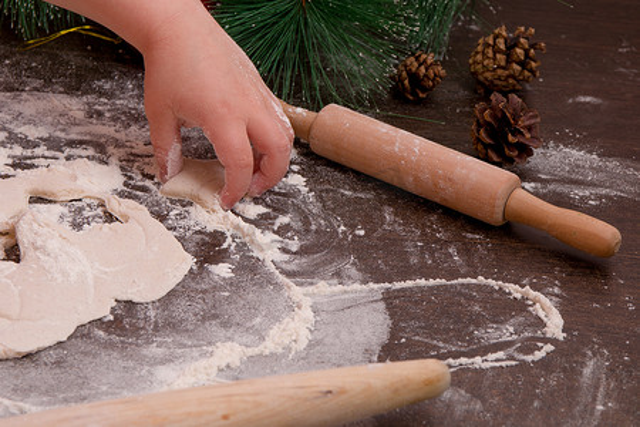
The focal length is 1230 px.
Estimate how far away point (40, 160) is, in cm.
82.2
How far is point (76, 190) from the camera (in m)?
0.792
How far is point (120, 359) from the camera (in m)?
0.690
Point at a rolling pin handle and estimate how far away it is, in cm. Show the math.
Pixel: (563, 224)
Edges: (507, 201), (619, 246)
Apparent size = √((619 - 507)² + (246 - 201)²) = 121 px
Physical size ≈ 7.7 cm
Distance = focal length × physical size / apparent size = 1230 × 7.7 / 121 = 78.3 cm
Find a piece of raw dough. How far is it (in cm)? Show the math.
Pixel: (198, 182)
Edges: (161, 188), (224, 180)
Apparent size = √((224 - 161)² + (188 - 180)²) = 64 px
Physical size ≈ 4.1 cm
Distance = focal length × physical size / apparent size = 1230 × 4.1 / 64 = 78.8 cm
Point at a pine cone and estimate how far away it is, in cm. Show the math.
Pixel: (505, 59)
Edges: (472, 74), (544, 43)
Apparent size = √((544 - 472)² + (74 - 43)²) = 78 px
Physical size ≈ 6.0 cm
Distance = focal length × physical size / apparent size = 1230 × 6.0 / 78 = 94.6 cm
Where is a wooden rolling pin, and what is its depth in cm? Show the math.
Pixel: (443, 177)
Edges: (283, 106), (619, 245)
Apparent size = √((619 - 283)² + (245 - 106)²) = 364 px
Physical size ≈ 23.9 cm
Distance = focal length × physical size / apparent size = 1230 × 23.9 / 364 = 80.8 cm
